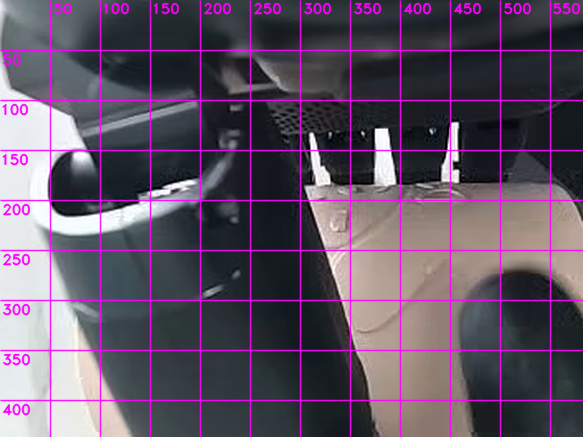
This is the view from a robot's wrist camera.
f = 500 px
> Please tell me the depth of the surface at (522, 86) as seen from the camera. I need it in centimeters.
6.9
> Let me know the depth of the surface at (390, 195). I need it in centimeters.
11.7
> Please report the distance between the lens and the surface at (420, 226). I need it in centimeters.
11.0
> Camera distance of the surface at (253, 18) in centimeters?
5.4
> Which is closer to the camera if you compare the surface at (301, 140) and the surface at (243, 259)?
surface at (243, 259)
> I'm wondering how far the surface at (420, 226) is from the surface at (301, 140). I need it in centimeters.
3.3
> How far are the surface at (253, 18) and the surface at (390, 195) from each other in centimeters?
7.0
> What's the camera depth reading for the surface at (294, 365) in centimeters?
6.7
